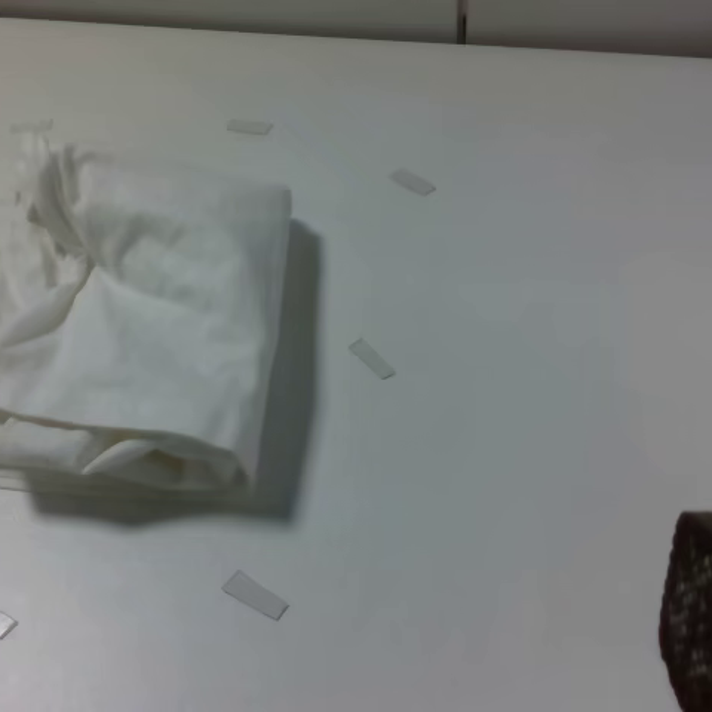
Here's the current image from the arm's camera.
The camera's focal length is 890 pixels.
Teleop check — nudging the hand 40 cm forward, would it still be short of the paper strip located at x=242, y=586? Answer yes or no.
No
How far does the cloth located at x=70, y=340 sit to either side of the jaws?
Estimate: 11.0 cm to the left.
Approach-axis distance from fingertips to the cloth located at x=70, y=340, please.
Close to 31.8 cm.
